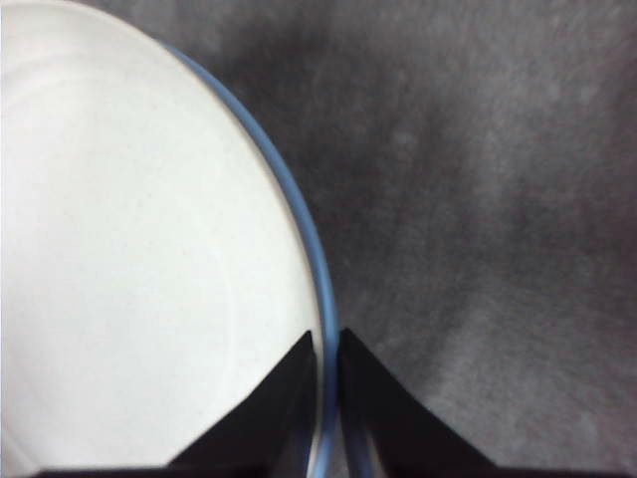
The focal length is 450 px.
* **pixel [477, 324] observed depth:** 6.6 in
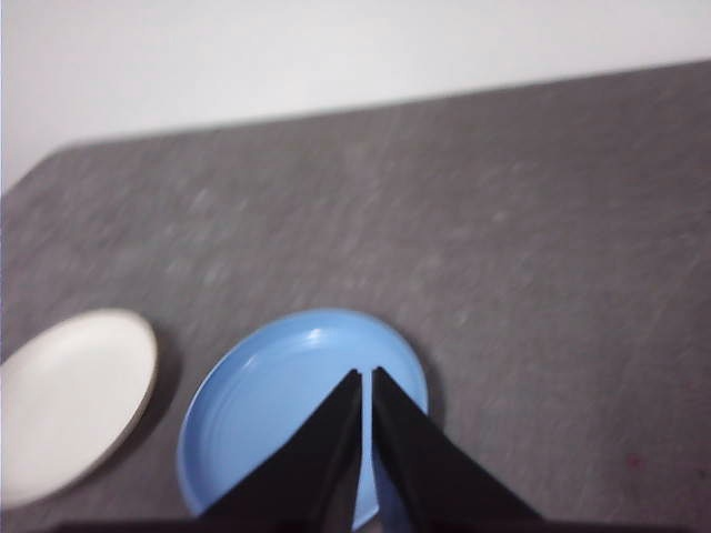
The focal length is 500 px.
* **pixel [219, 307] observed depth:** 21.0 in
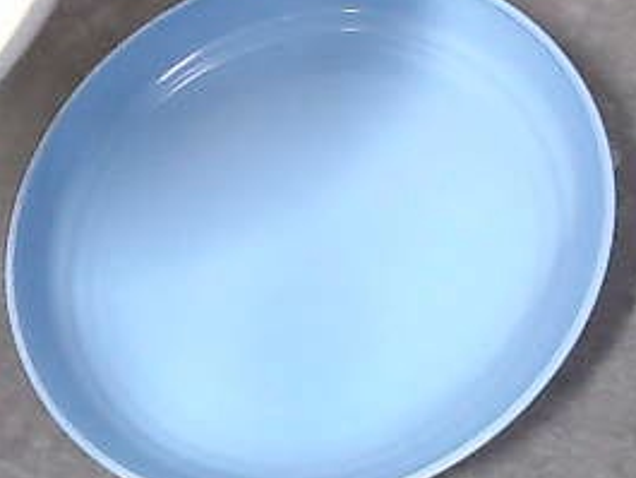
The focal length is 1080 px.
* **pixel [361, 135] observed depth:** 15.2 in
